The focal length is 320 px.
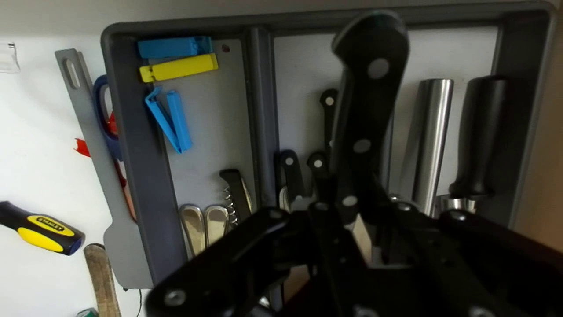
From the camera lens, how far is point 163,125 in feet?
0.944

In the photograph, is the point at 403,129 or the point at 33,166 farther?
the point at 33,166

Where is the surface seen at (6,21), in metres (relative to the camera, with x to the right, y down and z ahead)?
(-0.245, -0.122, 0.286)

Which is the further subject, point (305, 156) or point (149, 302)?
point (305, 156)

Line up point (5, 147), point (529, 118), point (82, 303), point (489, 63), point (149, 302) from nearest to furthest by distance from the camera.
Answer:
point (149, 302), point (529, 118), point (489, 63), point (5, 147), point (82, 303)

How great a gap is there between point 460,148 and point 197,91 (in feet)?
0.822

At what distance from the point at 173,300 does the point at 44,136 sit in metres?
0.328

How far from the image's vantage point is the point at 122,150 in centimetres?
26.9

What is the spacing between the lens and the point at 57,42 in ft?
0.952

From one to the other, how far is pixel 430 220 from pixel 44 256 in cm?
43.0

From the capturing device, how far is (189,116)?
300 mm

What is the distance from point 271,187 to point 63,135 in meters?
0.214

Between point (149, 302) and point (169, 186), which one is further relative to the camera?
point (169, 186)

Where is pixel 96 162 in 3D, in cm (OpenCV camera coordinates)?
(-18.5, 0.2, 31.9)

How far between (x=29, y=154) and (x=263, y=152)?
0.811ft

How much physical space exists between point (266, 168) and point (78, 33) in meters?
0.205

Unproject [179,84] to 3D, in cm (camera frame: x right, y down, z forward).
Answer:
(-9.3, -6.7, 28.9)

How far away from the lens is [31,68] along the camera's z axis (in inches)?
11.81

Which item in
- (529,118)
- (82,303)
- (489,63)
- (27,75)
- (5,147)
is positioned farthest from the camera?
(82,303)

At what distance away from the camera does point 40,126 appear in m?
0.320

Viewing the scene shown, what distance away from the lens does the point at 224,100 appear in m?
0.295

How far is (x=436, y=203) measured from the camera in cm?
32.6

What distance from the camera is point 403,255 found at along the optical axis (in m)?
0.107
